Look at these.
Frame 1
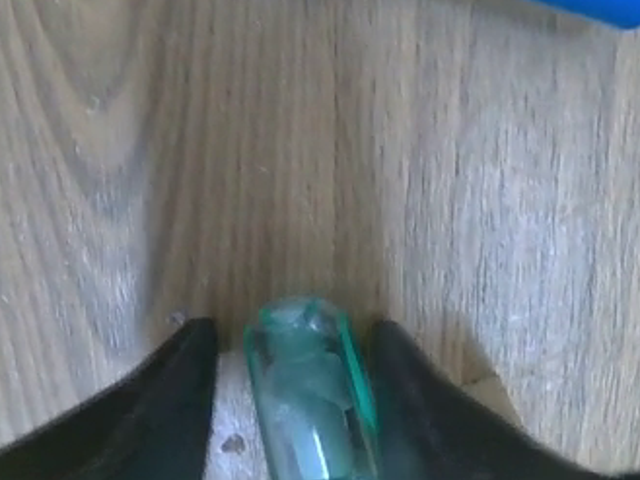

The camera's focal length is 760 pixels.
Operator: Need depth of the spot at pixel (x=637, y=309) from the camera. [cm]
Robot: 15.1
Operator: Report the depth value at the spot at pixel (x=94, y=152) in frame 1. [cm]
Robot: 14.2
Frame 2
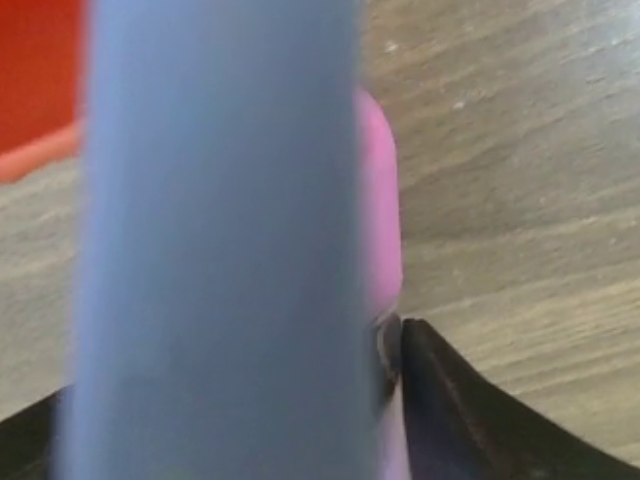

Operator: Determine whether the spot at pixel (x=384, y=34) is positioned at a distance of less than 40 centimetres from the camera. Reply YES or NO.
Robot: YES
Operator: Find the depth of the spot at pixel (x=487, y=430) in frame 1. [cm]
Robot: 8.9
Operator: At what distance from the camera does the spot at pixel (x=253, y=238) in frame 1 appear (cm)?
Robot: 14.7
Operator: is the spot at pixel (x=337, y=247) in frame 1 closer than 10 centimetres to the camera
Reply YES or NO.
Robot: NO
